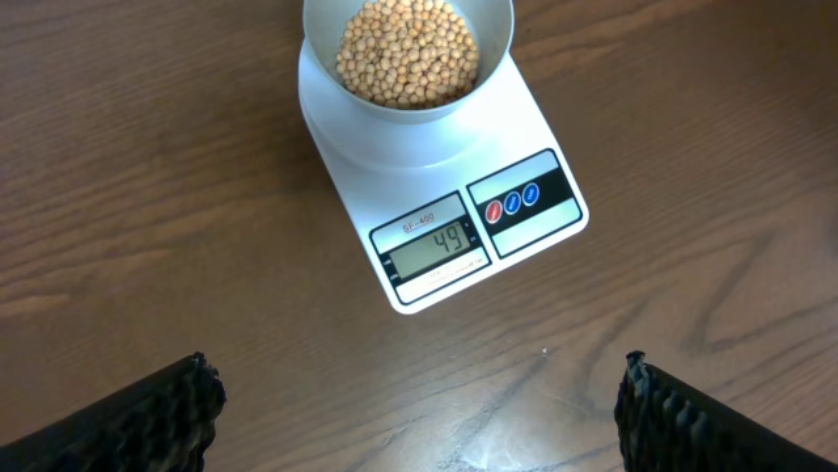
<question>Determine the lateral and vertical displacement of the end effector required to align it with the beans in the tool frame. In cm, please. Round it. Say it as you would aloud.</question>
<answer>One centimetre to the left, six centimetres up.</answer>
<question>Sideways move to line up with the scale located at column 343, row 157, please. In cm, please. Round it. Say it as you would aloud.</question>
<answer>Five centimetres to the left.</answer>
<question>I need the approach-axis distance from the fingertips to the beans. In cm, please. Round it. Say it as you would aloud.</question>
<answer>Twenty-two centimetres.</answer>
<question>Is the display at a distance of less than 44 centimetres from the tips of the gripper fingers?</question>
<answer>Yes.</answer>
